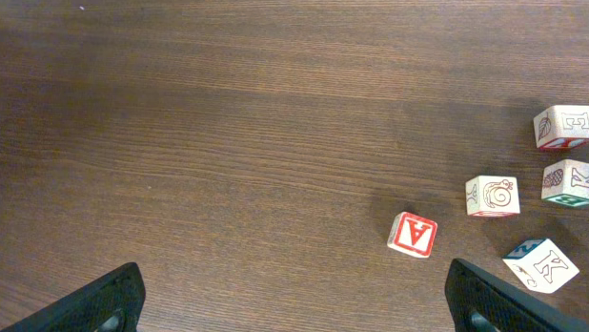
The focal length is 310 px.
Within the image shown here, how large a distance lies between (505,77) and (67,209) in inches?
19.26

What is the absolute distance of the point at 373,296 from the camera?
27.4 centimetres

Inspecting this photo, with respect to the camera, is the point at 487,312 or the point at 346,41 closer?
the point at 487,312

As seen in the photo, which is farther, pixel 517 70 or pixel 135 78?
pixel 135 78

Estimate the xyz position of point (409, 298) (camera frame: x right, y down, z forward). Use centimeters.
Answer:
(10.2, 11.7, 27.0)

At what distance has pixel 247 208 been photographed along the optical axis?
0.312 meters

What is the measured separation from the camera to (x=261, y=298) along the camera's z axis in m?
0.285

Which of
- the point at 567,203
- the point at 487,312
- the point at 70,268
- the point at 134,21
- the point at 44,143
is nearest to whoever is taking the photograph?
the point at 487,312

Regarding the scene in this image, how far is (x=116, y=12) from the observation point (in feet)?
1.348

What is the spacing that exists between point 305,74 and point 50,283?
0.344 meters

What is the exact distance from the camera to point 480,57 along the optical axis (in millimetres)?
331

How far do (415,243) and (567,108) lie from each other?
18.6 centimetres

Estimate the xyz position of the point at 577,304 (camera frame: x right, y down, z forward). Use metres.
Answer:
(0.237, 0.116, 0.254)

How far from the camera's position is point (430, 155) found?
0.306 meters

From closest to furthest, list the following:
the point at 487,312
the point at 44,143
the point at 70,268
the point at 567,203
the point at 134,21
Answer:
the point at 487,312 < the point at 567,203 < the point at 70,268 < the point at 44,143 < the point at 134,21

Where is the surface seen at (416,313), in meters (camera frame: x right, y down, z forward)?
(0.107, 0.128, 0.266)

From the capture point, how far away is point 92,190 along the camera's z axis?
0.337 m

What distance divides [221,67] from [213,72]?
0.011 metres

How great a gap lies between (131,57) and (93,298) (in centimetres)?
38.8

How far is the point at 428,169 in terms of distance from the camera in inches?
11.89

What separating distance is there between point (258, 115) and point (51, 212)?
9.80 inches

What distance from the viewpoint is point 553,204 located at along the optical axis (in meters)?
0.279

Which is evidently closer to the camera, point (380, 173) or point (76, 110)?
point (380, 173)
